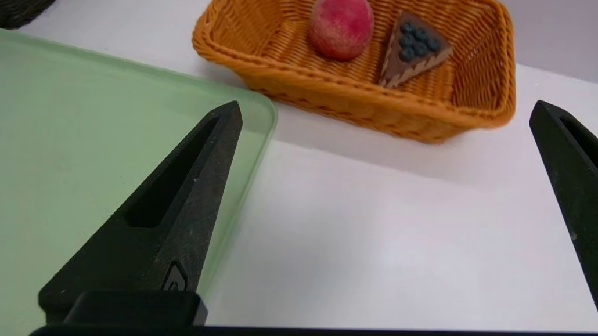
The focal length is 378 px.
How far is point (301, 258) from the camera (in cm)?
31.5
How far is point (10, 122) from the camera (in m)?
0.351
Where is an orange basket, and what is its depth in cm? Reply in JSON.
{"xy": [355, 103], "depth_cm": 35.7}
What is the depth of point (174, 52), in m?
0.434
